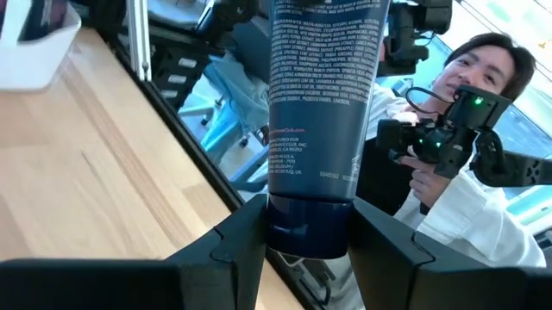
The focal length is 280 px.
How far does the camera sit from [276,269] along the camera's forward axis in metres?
0.335

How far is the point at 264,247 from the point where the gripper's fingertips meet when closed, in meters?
0.025

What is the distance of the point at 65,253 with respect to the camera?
207 millimetres

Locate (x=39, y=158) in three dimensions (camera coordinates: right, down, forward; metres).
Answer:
(-0.209, 0.000, 0.241)

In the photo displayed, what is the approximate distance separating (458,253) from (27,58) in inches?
13.62

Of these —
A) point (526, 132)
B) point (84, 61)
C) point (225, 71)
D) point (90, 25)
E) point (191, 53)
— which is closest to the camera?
point (84, 61)

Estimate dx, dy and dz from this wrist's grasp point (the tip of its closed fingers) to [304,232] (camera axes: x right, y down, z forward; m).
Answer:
(-0.002, 0.004, -0.022)

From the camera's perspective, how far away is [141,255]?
0.795ft

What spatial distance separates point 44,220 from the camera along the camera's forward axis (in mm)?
213

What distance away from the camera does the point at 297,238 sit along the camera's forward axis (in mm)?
89

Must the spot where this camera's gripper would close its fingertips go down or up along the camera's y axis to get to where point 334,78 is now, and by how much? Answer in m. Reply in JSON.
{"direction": "up", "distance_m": 0.043}

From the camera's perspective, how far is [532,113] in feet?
8.343

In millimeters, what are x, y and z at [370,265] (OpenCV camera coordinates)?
(26, 31, 80)

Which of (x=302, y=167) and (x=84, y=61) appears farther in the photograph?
(x=84, y=61)

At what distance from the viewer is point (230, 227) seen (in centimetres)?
7.5

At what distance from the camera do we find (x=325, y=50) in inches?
3.32

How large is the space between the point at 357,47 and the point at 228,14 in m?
0.576

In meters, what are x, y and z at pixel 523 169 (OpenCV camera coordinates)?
(0.325, 0.015, 0.365)

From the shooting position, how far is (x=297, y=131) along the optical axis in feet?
0.289

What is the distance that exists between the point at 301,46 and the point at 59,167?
0.862 ft

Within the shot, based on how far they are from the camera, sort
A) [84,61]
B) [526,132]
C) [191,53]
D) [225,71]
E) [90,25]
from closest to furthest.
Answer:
[84,61] < [90,25] < [191,53] < [225,71] < [526,132]

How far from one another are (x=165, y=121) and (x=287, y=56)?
345mm

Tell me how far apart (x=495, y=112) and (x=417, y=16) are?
0.657 feet

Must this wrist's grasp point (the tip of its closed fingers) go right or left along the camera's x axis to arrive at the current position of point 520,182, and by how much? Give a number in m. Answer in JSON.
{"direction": "right", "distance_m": 0.311}

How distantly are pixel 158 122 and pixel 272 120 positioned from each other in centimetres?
32.5

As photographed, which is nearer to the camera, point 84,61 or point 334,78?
point 334,78

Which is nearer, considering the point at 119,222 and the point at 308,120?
the point at 308,120
